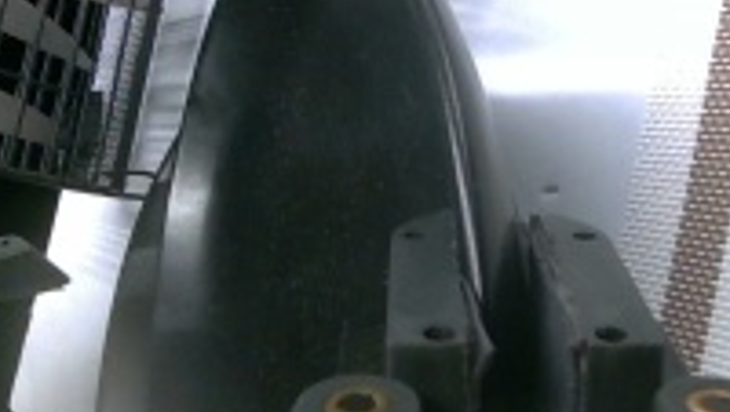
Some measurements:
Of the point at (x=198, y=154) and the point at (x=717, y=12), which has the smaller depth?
The point at (x=717, y=12).
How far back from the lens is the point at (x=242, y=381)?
Roughly 0.250 metres.
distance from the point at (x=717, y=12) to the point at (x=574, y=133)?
Roughly 0.043 metres.
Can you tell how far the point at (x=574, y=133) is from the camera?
Roughly 0.195 metres.
